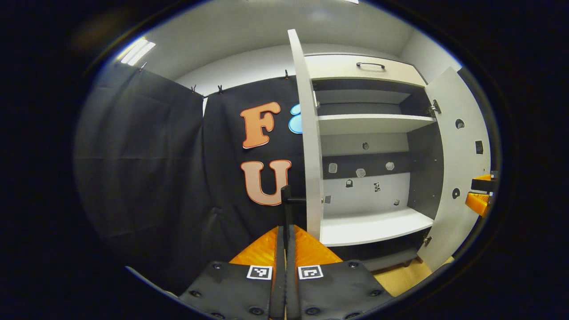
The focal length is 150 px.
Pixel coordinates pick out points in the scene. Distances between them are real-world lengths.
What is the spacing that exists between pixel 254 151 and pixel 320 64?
0.553 meters

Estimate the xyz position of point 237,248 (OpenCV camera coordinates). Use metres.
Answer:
(-0.290, 0.617, 0.701)

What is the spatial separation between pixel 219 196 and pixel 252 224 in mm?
276

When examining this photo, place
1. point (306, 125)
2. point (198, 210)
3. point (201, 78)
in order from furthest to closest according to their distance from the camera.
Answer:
point (201, 78), point (198, 210), point (306, 125)

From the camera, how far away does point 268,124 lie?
689 mm

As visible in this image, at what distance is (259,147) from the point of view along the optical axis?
71.1 centimetres

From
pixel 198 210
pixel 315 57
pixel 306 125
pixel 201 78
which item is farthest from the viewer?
pixel 201 78

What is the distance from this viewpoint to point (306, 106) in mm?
132

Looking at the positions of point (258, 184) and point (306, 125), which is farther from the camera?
point (258, 184)

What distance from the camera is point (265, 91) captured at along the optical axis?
2.318 feet

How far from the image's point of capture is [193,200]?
670mm

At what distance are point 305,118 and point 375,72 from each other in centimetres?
34.7

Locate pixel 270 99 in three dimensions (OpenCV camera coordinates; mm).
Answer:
(-73, -382, 700)

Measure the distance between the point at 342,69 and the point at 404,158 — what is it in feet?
1.703

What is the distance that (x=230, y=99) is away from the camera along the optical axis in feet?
2.468

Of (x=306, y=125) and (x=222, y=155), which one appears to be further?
(x=222, y=155)

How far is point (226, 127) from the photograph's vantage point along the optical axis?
0.745 m

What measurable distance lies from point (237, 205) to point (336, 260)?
0.785m

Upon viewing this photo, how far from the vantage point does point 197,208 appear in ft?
2.229

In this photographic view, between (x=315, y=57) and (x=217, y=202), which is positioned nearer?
(x=315, y=57)

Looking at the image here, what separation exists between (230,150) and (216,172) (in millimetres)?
180

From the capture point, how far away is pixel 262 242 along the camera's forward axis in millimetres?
91

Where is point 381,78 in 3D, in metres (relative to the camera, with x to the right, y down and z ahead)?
(0.260, -0.251, 0.249)
